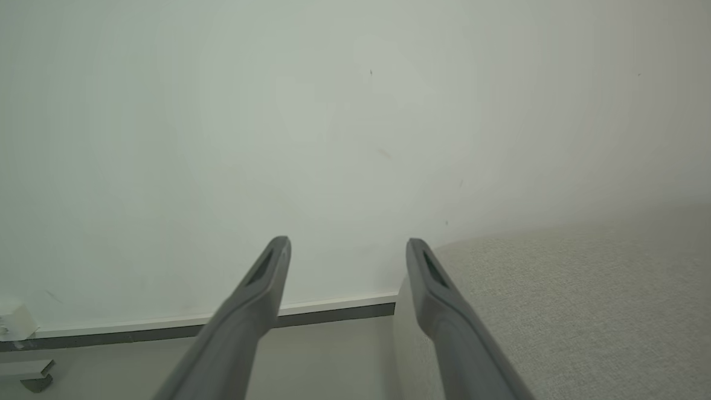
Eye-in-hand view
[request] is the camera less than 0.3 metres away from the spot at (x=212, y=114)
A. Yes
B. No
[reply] B
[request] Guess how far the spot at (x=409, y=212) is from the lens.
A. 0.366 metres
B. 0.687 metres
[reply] B
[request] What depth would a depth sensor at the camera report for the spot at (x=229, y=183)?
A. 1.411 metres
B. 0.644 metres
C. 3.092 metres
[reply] B
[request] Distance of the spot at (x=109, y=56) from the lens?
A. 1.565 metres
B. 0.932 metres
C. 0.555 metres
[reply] C
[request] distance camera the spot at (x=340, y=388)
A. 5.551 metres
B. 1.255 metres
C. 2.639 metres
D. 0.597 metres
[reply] D
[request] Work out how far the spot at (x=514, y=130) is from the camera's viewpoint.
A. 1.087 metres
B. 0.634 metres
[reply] B
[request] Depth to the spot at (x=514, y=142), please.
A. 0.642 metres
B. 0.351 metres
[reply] A
